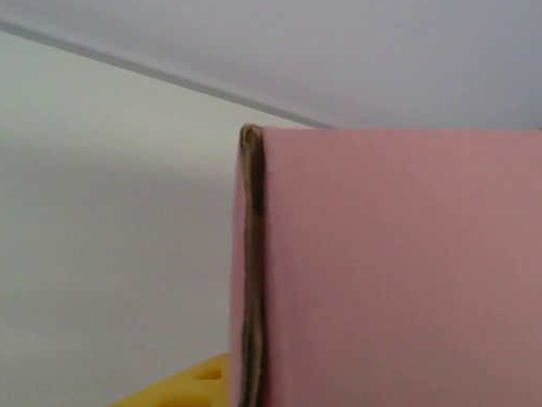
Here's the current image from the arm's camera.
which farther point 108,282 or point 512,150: point 108,282
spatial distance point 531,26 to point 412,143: 633 millimetres
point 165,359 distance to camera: 253 millimetres
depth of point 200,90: 514 millimetres
